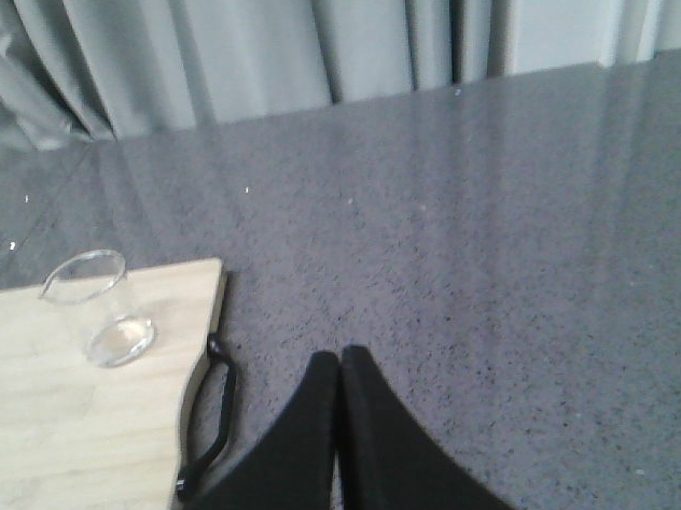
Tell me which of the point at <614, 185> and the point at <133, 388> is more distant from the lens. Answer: the point at <614, 185>
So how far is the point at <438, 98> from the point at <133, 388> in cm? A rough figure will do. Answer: 51 cm
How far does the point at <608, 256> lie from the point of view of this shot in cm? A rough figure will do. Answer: 39 cm
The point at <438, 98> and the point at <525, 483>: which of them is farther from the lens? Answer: the point at <438, 98>
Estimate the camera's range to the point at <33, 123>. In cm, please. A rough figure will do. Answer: 69 cm
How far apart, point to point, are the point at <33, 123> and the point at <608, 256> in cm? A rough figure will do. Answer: 69 cm
